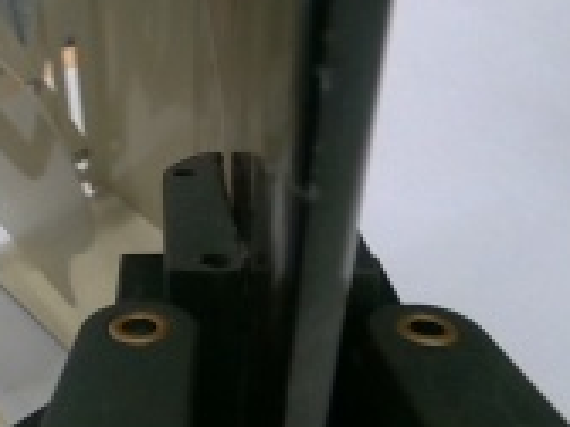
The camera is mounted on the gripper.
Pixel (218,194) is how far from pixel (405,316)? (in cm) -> 3.5 centimetres
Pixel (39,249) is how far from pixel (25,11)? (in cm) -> 142.7 centimetres
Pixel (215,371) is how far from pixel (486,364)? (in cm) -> 3.0 centimetres
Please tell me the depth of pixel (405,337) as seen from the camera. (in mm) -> 79 millimetres
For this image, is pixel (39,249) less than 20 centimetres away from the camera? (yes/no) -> no
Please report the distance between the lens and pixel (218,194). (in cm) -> 10.6 centimetres
